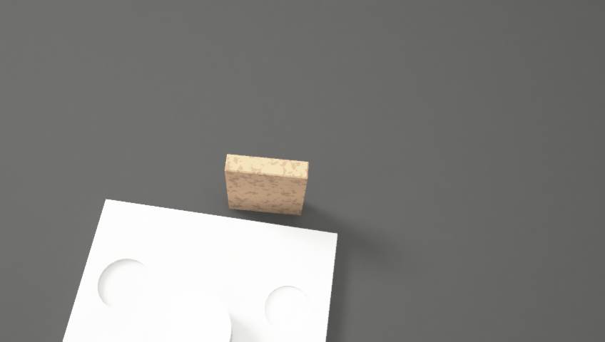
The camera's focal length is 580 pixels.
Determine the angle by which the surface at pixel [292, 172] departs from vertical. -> 88 deg
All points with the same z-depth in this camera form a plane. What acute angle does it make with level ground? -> 26 deg
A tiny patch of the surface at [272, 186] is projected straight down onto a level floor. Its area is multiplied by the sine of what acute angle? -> 0 deg
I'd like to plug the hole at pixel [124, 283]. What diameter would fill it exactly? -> 0.03 m
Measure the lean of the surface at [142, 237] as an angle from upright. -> 90 deg
